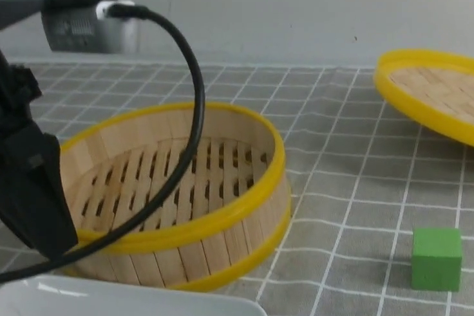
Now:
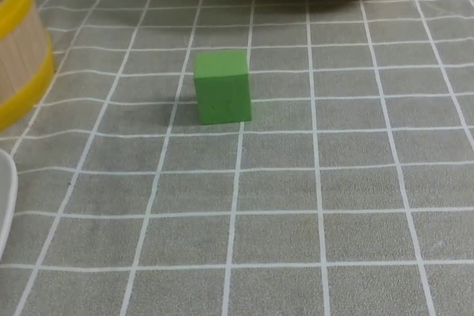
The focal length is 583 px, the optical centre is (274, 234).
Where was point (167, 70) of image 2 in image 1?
[383, 226]
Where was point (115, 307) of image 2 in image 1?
out of view
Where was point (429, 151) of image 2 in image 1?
out of view
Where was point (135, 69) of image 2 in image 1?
[356, 222]
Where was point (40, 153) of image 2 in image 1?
[280, 299]
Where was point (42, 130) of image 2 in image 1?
[281, 275]
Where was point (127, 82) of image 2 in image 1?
[349, 234]
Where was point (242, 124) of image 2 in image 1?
[449, 294]
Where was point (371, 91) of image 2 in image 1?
out of view
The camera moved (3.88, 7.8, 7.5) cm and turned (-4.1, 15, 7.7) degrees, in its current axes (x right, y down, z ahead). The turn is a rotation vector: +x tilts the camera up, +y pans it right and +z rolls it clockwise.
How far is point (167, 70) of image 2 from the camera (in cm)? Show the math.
Same point in image 1: (383, 226)
Lens distortion: small
Corrected for the turn = (383, 226) rotated by (4.1, -15, -7.7) degrees = (225, 180)
Disparity in y = 180 - 70 = 110 px
Pixels from centre = 180 - 234 = -54 px
Depth = (focal length · move down - pixels from centre · move ahead) / disparity = (583 · 7.8 - (-54) · 7.5) / 110 = (4547.4 - (-405)) / 110 = 4952.4 / 110 = 45.0 cm
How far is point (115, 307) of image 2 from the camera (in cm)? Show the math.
Same point in image 1: out of view, so can't triangulate
Estimated depth ≈ 28.3 cm
